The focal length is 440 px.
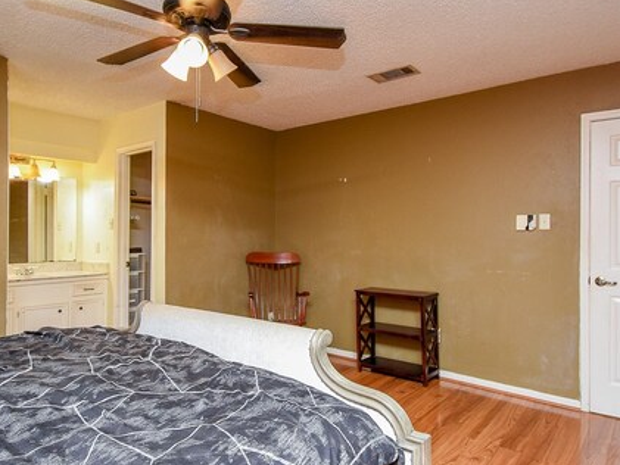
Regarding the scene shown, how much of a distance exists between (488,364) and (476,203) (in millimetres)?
1309

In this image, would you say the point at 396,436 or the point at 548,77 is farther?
the point at 548,77

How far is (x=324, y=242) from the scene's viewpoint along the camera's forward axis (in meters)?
4.55

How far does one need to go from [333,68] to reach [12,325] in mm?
3359

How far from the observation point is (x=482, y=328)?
3.60m

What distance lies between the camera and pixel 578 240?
10.5ft

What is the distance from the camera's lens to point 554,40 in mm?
2750

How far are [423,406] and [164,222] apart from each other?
2558 millimetres

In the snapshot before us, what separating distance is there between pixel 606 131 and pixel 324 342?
271 centimetres

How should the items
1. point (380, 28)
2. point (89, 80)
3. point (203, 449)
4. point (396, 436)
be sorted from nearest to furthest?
point (203, 449) < point (396, 436) < point (380, 28) < point (89, 80)

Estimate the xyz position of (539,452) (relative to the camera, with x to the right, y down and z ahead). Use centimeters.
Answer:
(130, 125, 249)

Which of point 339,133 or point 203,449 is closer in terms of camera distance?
point 203,449

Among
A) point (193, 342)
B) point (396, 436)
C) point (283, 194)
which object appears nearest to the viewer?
point (396, 436)

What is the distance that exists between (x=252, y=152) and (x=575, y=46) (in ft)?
9.63

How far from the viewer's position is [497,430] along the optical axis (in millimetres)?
2768

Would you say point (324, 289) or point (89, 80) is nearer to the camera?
point (89, 80)

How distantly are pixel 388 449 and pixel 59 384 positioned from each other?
1086 millimetres

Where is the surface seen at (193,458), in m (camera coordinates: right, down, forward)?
(-0.27, 0.52, 0.97)

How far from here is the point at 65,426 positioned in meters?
1.13

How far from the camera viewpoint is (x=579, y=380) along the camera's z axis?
3.16 meters

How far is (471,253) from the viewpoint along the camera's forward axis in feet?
12.0

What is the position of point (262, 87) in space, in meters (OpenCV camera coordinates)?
(-0.39, -1.17, 3.53)

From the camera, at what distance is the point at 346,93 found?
12.1ft
